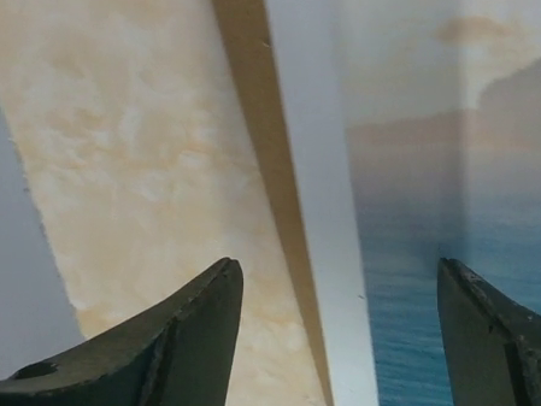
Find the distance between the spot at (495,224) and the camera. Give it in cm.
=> The distance between the lens and the spot at (495,224) is 13.7cm.
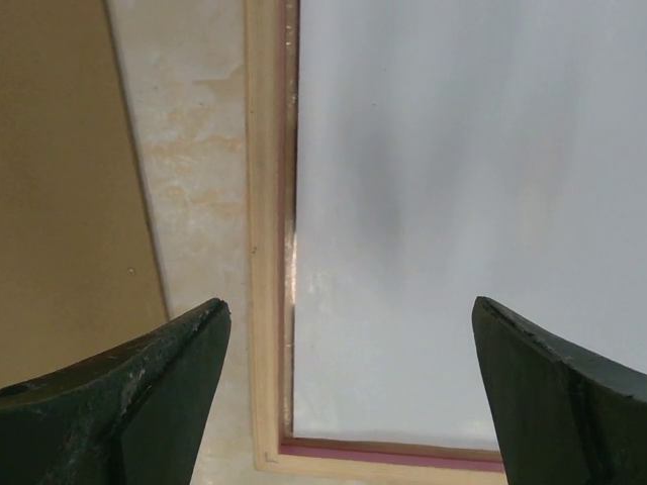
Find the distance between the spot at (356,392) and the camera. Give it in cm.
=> The distance between the lens and the spot at (356,392) is 26.1cm.
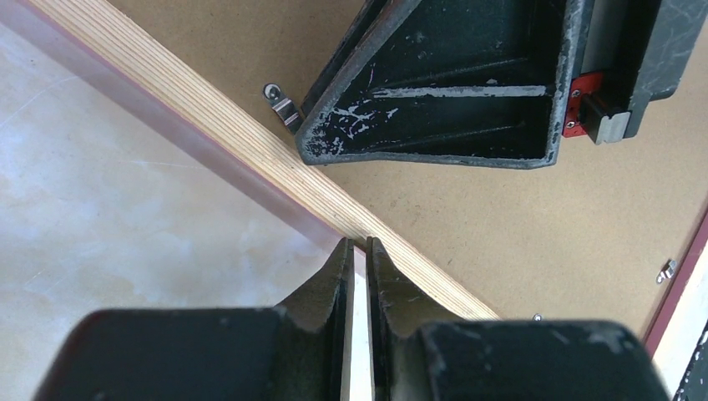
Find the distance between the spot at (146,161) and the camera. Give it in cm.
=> The distance between the lens and the spot at (146,161) is 13.3cm.
